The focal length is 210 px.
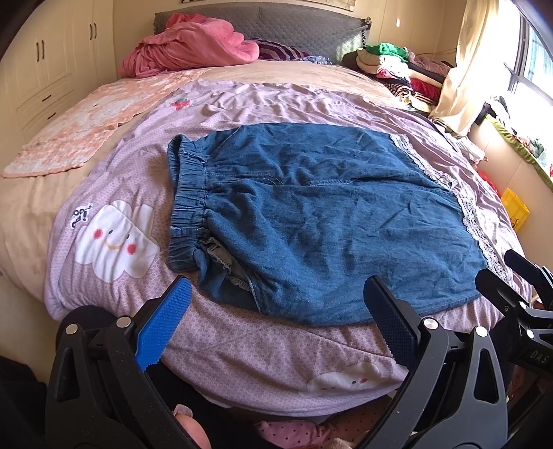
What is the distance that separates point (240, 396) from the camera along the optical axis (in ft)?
0.52

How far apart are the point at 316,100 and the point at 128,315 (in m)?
0.63

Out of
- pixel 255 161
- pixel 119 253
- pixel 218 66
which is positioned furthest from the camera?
pixel 218 66

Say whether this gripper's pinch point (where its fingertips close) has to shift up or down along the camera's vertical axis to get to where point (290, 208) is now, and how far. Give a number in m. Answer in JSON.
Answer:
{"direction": "up", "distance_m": 0.048}

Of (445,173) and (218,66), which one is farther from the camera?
(218,66)

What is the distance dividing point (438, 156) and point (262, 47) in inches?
61.32

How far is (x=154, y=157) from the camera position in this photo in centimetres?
29.0

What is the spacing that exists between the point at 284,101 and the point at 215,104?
0.598ft

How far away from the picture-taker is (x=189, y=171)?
24.6cm

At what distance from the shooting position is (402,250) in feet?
0.70

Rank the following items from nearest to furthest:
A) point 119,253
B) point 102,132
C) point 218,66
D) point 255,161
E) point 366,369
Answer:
point 366,369
point 119,253
point 255,161
point 102,132
point 218,66

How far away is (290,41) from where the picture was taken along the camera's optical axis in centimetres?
143.9

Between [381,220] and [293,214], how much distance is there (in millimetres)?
111

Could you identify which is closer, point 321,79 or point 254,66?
point 321,79

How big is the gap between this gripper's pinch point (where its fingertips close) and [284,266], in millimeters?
47

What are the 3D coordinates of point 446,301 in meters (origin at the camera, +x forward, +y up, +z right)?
(0.175, -0.095, 0.199)

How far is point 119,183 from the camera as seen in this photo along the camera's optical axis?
246 mm

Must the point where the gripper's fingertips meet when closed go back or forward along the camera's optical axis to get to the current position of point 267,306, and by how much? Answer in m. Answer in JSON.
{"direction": "forward", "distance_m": 0.033}

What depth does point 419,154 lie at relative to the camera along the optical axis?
0.42 m

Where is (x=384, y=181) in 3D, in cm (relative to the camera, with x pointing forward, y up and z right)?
(28.9, 5.9, 16.4)

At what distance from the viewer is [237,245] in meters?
0.17

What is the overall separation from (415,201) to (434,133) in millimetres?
521

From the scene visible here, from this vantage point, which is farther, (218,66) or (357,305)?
(218,66)

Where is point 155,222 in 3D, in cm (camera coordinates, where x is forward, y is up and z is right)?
(21.2, -0.3, -13.5)

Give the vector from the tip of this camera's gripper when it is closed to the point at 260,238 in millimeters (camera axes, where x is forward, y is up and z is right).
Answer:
(54, 19, -14)

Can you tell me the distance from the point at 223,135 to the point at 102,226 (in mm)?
233

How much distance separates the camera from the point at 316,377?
163 mm
